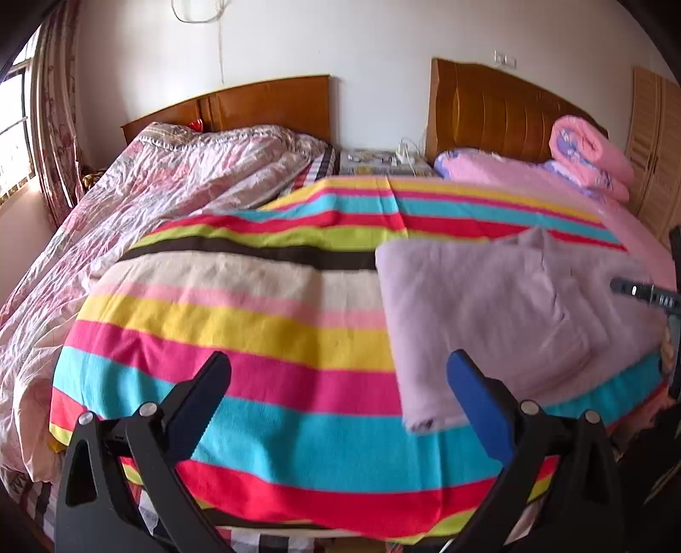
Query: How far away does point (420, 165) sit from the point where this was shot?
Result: 128 cm
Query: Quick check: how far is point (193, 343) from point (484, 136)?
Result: 174 cm
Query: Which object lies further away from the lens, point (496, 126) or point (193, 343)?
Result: point (496, 126)
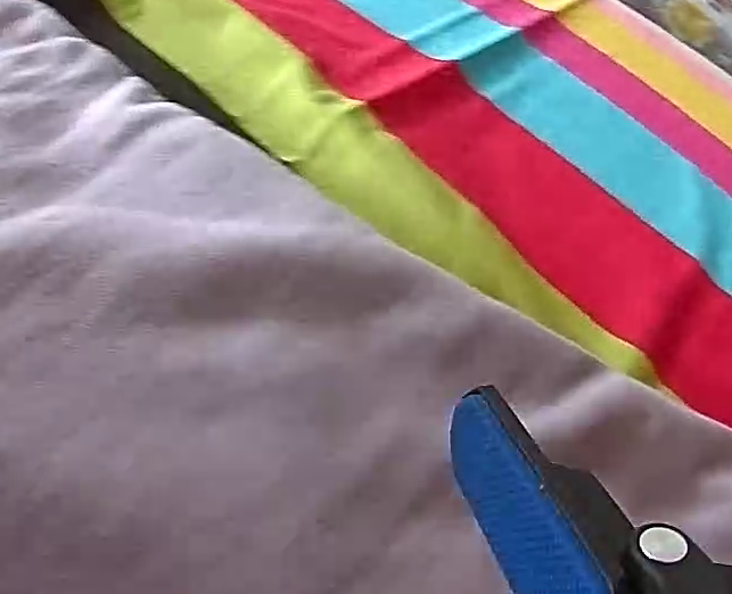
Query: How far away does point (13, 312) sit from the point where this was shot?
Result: 17 cm
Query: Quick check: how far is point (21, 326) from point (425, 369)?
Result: 11 cm
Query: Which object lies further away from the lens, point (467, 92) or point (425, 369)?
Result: point (467, 92)
